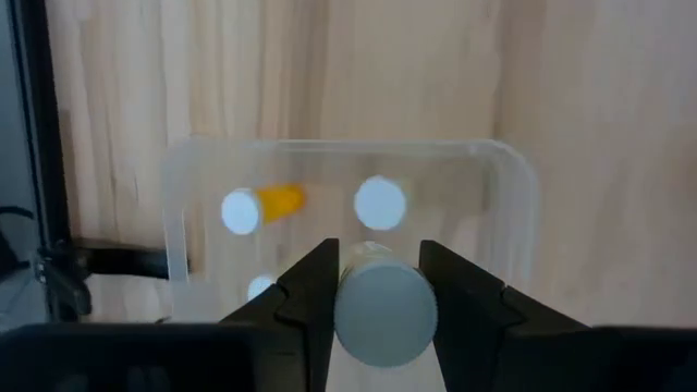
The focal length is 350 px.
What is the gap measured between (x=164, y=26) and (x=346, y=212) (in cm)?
20.3

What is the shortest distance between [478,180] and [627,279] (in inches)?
4.24

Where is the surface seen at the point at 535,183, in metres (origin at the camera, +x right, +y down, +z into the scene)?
(0.115, -0.010, 0.219)

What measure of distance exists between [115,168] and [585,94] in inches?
14.27

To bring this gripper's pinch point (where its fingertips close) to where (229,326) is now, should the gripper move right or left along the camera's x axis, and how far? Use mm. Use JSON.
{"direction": "left", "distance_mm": 23}

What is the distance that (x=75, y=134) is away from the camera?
316 mm

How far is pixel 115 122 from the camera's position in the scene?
301 mm

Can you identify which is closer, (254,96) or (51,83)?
(254,96)

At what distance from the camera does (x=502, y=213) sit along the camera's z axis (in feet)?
0.746

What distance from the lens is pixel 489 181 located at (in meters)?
0.226

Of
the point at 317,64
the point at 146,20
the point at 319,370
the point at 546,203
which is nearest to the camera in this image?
the point at 319,370

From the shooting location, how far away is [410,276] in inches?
3.35

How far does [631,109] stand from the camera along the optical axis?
198 mm

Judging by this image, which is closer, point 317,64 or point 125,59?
point 317,64

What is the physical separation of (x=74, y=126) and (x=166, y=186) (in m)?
0.109

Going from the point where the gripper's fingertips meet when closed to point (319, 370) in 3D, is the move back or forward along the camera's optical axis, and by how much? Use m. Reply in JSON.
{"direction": "back", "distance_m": 0.033}

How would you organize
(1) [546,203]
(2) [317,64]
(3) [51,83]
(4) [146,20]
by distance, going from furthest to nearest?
(3) [51,83]
(4) [146,20]
(2) [317,64]
(1) [546,203]

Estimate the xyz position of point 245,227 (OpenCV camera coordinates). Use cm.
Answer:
(-6.1, 1.6, 20.5)

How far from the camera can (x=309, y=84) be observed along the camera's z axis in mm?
247

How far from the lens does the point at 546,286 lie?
0.228 meters

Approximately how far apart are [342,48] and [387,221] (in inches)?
5.09

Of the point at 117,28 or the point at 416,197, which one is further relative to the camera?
the point at 117,28

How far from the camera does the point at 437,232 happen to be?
241 mm

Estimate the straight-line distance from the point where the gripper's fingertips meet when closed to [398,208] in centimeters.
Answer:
6.9

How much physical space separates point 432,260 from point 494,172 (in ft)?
0.511

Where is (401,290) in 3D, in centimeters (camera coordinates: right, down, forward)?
(1.2, 2.2, 8.6)

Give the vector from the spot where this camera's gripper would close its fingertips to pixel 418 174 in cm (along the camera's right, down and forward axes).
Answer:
(3.5, -3.6, 12.8)
